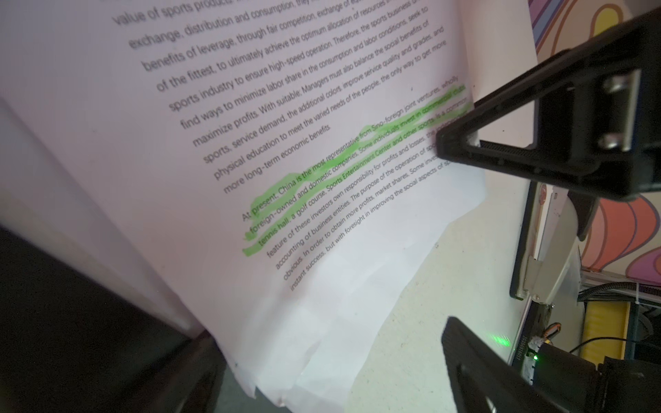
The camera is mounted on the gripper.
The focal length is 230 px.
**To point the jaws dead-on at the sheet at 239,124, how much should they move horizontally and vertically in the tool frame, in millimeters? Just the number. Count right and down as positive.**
[-36, -72]

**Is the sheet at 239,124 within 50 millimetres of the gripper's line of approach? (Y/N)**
N

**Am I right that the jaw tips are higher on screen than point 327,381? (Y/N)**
Y

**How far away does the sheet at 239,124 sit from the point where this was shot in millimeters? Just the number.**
94

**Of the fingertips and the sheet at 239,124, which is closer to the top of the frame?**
the sheet at 239,124

